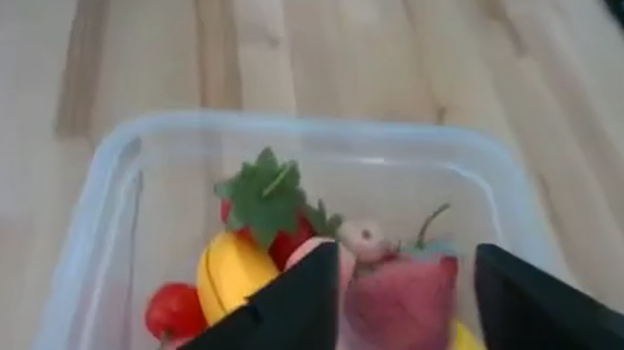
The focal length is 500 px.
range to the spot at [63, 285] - 230 mm
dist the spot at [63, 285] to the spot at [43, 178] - 61 mm
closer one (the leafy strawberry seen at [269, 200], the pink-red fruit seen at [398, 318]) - the pink-red fruit
